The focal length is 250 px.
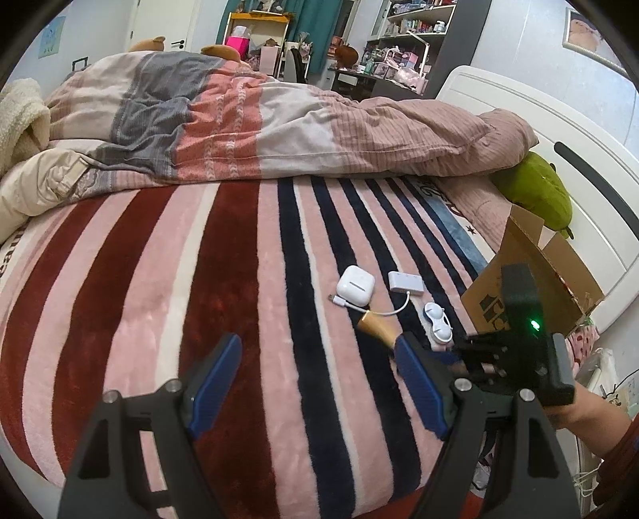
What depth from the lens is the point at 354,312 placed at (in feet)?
0.92

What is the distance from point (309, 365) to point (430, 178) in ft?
2.27

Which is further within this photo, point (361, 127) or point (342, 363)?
point (361, 127)

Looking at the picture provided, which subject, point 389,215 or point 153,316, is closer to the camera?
point 153,316

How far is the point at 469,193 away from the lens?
570 mm

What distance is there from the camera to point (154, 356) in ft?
0.58

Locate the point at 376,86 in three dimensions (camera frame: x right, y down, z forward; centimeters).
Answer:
(34.5, -109.0, 112.2)

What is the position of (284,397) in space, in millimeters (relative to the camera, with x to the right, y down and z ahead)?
(-30, 111, 191)

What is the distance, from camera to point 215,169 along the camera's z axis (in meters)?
0.39

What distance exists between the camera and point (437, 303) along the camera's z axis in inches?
12.79

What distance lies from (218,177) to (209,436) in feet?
1.32

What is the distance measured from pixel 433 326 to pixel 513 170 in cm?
68.8

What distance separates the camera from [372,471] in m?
0.16

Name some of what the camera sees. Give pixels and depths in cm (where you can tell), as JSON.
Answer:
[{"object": "white headboard", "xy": [559, 120]}, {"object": "striped blanket", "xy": [240, 280], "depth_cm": 26.7}, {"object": "open cardboard box", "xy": [539, 278]}, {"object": "rumpled duvet", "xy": [280, 120], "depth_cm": 41.0}, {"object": "green plush", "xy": [535, 192]}]

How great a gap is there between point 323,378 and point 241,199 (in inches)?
11.95

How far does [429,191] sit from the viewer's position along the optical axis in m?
0.62

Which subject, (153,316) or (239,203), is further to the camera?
(239,203)

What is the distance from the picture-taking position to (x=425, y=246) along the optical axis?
42.0 centimetres
